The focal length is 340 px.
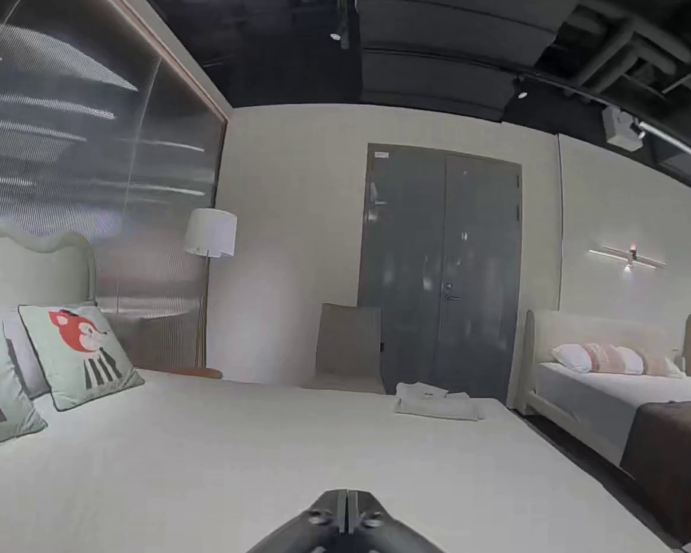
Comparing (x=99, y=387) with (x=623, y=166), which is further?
(x=623, y=166)

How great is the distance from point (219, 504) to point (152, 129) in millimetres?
2374

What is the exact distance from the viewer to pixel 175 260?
7.952 ft

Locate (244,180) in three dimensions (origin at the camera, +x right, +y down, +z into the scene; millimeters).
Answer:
(-925, -920, 3019)

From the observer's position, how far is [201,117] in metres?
2.66

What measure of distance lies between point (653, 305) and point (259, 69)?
4.83 m

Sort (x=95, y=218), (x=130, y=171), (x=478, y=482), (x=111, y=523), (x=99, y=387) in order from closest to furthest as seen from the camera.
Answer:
(x=111, y=523) < (x=478, y=482) < (x=99, y=387) < (x=95, y=218) < (x=130, y=171)

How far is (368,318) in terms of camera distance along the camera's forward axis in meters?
2.03

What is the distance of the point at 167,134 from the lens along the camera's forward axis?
218.3cm

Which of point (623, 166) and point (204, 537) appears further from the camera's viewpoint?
point (623, 166)

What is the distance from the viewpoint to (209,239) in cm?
220.3

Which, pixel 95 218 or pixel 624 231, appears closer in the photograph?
pixel 95 218

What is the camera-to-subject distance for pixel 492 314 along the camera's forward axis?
281.3 centimetres

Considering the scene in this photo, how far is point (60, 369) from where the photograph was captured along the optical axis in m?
0.81

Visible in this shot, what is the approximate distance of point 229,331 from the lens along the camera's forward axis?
9.337 feet

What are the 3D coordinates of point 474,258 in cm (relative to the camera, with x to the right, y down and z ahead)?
(112.9, -18.4, 286.3)

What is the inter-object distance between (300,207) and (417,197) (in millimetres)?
1024

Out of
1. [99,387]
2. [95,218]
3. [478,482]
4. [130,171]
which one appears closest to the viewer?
[478,482]

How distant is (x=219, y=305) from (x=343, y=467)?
98.45 inches

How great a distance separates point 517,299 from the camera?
2.81 metres

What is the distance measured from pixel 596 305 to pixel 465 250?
1459mm

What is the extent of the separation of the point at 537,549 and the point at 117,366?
1.34 m

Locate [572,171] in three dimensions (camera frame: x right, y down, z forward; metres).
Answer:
(2.239, -1.179, 2.851)
